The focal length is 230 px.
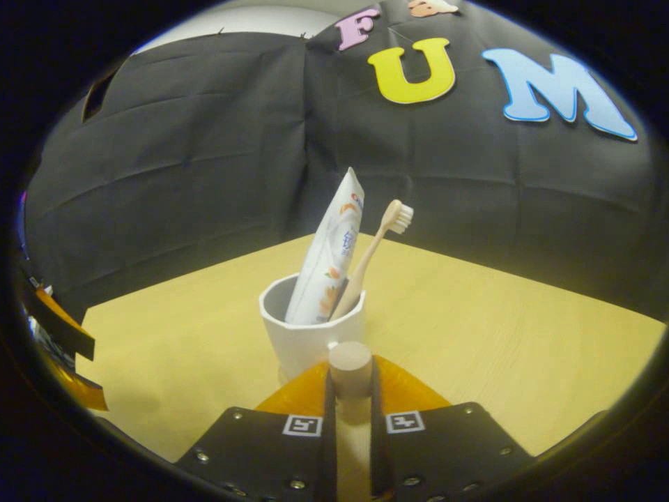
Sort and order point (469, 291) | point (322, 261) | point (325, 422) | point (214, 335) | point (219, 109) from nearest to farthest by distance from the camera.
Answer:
point (325, 422)
point (322, 261)
point (214, 335)
point (469, 291)
point (219, 109)

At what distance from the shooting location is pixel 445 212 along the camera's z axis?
18.64 inches

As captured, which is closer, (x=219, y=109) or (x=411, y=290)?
(x=411, y=290)

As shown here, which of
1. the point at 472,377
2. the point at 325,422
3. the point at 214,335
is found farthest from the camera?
the point at 214,335

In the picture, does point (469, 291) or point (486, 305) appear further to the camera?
point (469, 291)

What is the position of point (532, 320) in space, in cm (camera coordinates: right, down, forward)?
(30.2, 12.0, 22.4)

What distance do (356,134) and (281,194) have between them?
457 mm

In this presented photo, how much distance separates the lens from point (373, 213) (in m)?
0.66

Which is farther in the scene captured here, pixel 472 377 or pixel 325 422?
pixel 472 377

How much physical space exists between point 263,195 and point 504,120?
91.2 cm

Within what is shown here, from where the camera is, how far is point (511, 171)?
31.7 cm

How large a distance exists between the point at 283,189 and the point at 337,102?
1.577ft

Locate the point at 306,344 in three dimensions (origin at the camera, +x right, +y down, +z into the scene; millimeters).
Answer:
(-17, 60, 116)

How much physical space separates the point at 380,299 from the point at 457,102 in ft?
1.72

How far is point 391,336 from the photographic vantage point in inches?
10.10

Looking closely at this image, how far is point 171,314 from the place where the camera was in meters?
0.30

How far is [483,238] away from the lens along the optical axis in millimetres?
411

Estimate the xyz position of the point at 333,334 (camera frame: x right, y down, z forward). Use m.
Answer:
(-0.001, 0.053, 0.117)

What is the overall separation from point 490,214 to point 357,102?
1.820ft

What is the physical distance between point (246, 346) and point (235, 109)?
1008mm

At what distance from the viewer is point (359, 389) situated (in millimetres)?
91

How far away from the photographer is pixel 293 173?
910 millimetres

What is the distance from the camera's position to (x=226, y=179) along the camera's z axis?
815 millimetres
